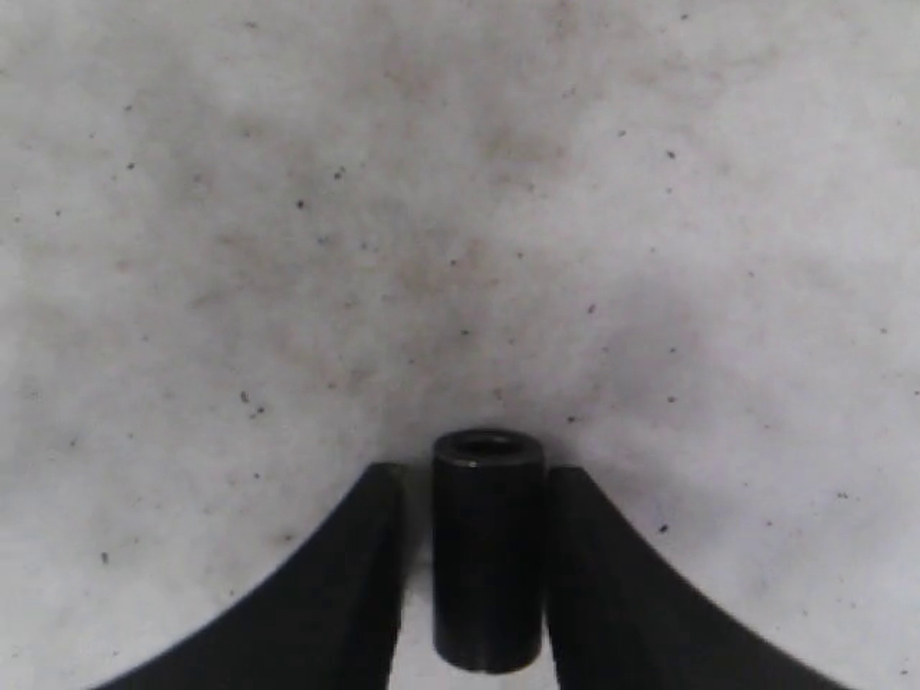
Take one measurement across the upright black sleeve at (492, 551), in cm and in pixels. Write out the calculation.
True size ≈ 1.7 cm
Endpoints: (433, 551), (542, 551)
Apparent size = 542 − 433 = 109 px
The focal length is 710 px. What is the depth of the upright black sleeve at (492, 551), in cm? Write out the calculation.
Depth = focal length × true size / apparent size = 710 × 1.7 / 109 = 11.1 cm
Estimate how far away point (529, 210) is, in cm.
11.3
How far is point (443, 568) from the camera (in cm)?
10.8
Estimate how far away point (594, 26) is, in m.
0.11
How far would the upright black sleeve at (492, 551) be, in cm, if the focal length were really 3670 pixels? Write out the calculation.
Depth = focal length × true size / apparent size = 3670 × 1.7 / 109 = 57.2 cm
